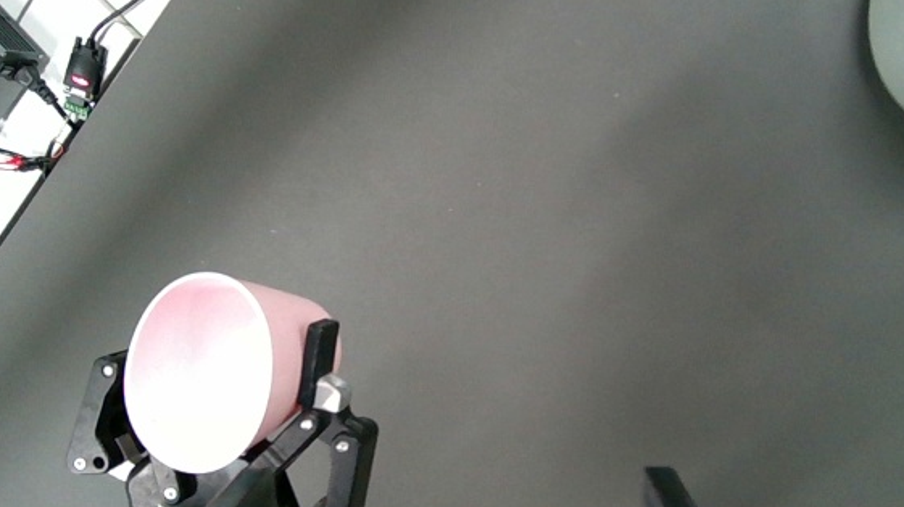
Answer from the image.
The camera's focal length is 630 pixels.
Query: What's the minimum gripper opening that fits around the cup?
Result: roughly 0.084 m
